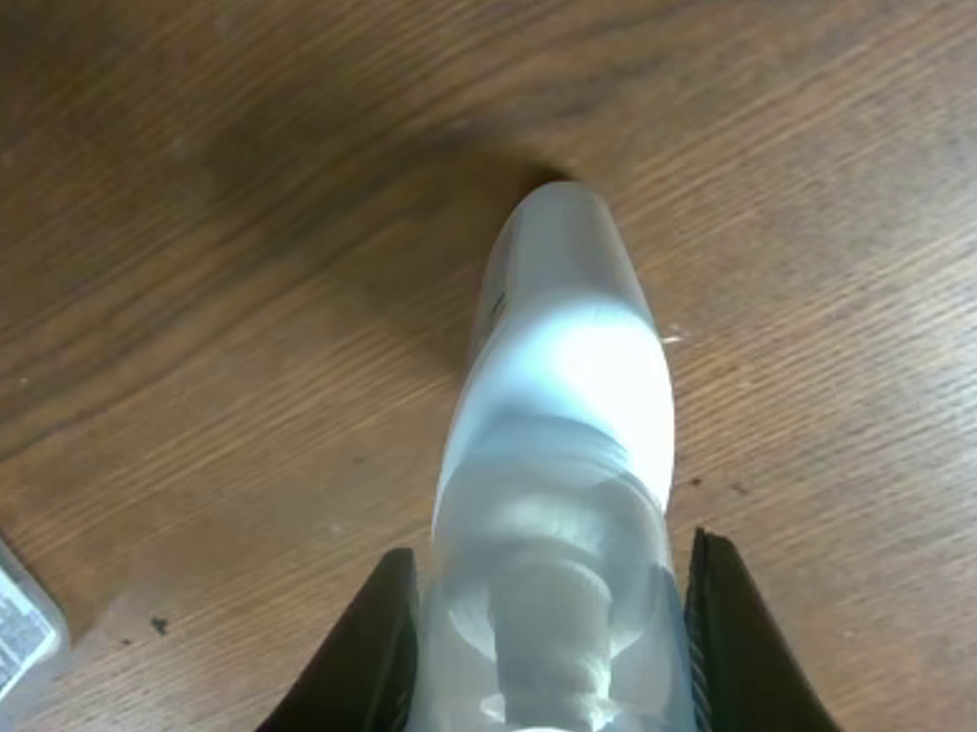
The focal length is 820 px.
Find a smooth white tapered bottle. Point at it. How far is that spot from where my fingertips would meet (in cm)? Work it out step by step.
Where the fingertips would meet: pixel (503, 596), depth ~ 9.5 cm
Smooth white tapered bottle: pixel (554, 634), depth ~ 7.7 cm
Ahead = object depth - fingertip depth = 7.7 - 9.5 = -1.8 cm
Right of the fingertips ~ 0.5 cm
Down from the fingertips ~ -0.3 cm
Straight-line distance = sqrt(ahead**2 + right**2 + down**2) = sqrt((-1.8)**2 + 0.5**2 + (-0.3)**2) = 1.9 cm
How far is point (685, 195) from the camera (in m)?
0.20
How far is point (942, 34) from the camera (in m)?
0.18
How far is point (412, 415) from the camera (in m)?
0.22
